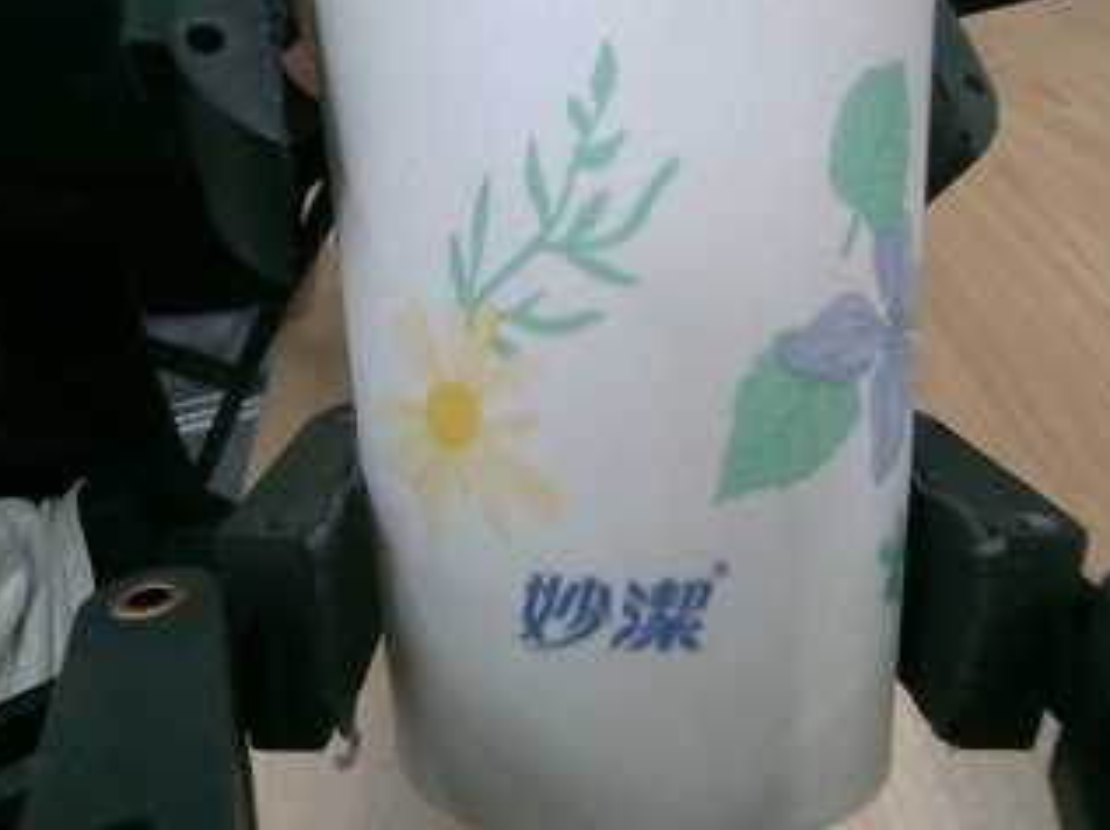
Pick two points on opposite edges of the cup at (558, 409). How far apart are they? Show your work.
Physical size ≈ 5.2 cm
Opposite edges: (358, 409), (912, 409)
Size in the image = 912 - 358 = 554 px
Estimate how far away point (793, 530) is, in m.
0.066
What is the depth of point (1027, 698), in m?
0.072
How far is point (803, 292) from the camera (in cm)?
6.2
